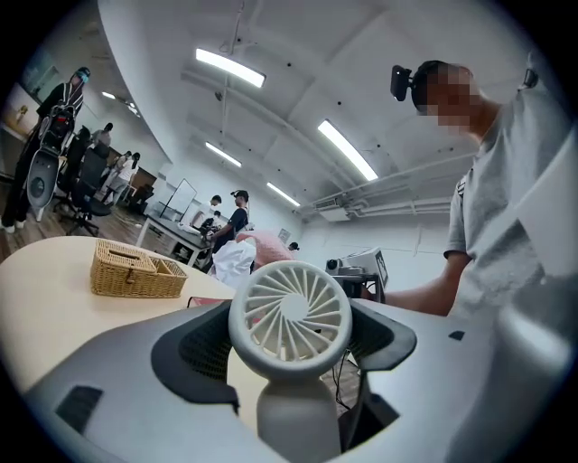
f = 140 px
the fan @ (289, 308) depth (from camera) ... 0.09 meters
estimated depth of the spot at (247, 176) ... 4.68 meters
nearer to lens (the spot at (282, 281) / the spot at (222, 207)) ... the spot at (282, 281)
